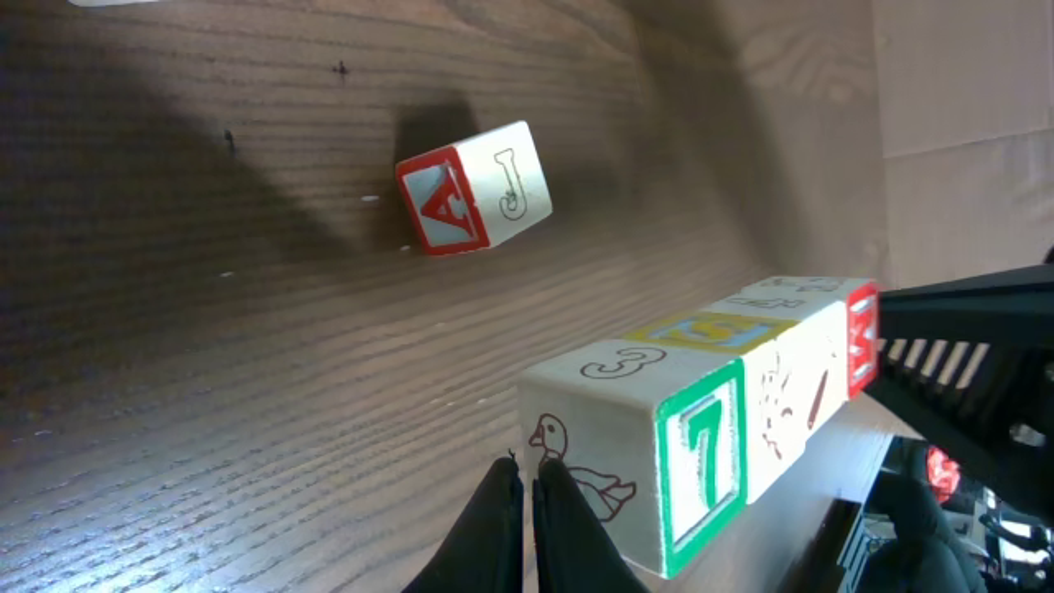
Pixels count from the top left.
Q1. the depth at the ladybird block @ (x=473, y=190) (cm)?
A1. Approximately 14.3 cm.

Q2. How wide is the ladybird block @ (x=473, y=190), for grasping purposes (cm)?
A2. Approximately 4.0 cm.

